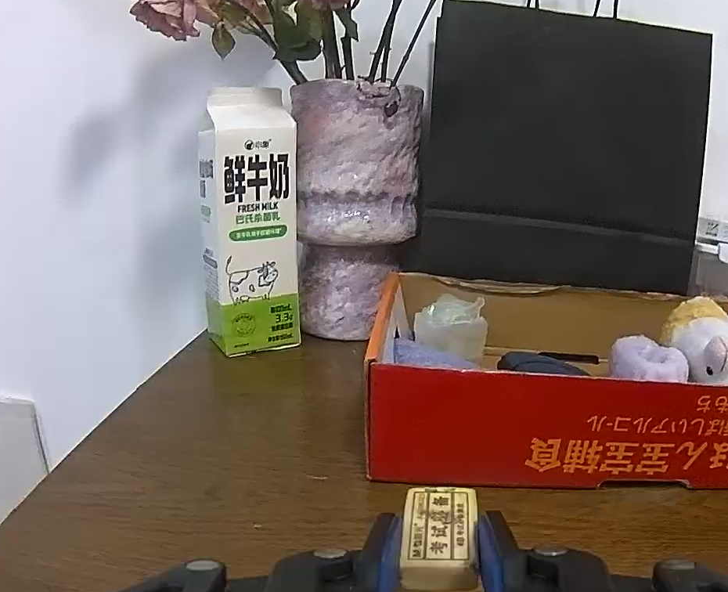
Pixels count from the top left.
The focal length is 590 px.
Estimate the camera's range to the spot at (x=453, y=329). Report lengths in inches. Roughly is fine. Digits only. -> 18
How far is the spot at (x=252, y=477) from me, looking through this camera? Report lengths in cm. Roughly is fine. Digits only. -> 32
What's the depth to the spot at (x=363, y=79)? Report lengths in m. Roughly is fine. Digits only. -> 0.49
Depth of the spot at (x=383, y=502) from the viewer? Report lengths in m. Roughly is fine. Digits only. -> 0.30
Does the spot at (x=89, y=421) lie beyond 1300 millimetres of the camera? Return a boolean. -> false
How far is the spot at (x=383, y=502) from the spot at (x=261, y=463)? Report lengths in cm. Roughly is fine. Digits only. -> 8
